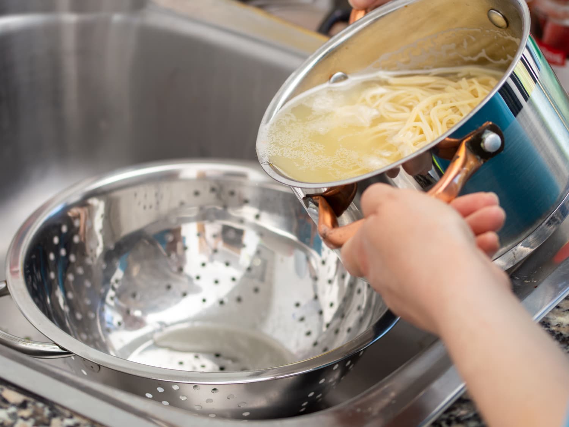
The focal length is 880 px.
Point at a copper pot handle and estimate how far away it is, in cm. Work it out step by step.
Location: (441, 190)
Endpoints: (318, 226), (503, 141)
Size in the image = sqrt((503 - 318)^2 + (226 - 141)^2) = 204 px
Real size: about 11.3 cm
Depth = focal length * real size / size in the image = 880 * 11.3 / 204 = 48.7 cm
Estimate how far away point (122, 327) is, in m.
0.72
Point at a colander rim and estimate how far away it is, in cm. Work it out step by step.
Location: (134, 366)
Endpoints: (12, 241), (362, 349)
Size in the image = sqrt((362 - 12)^2 + (349 - 241)^2) = 366 px
Real size: about 24.2 cm
Depth = focal length * real size / size in the image = 880 * 24.2 / 366 = 58.2 cm
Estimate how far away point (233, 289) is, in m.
0.76
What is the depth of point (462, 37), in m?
0.62
